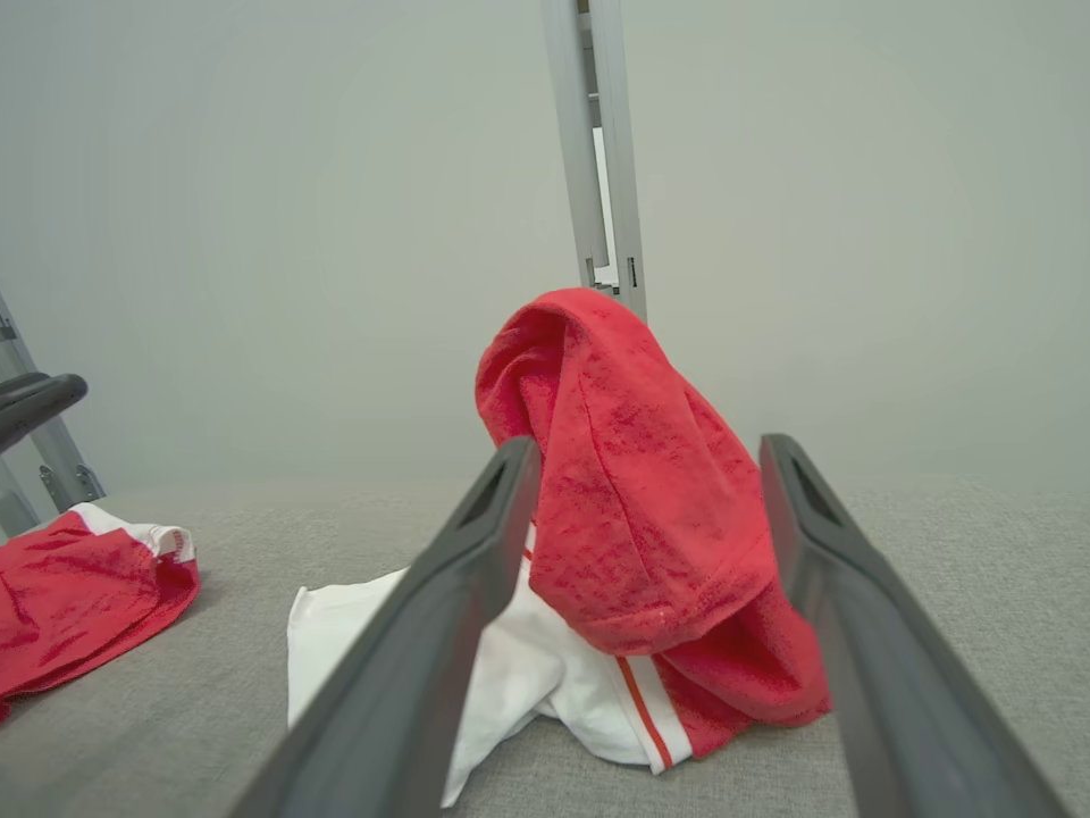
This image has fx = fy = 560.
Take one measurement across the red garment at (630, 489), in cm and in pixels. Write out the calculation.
Actual span ≈ 19.3 cm
Edges: (563, 290), (718, 746)
Span in the image = sqrt((718 - 563)^2 + (746 - 290)^2) = 482 px
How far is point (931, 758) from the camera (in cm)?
5.5
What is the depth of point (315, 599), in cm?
33.7
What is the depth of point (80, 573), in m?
0.34
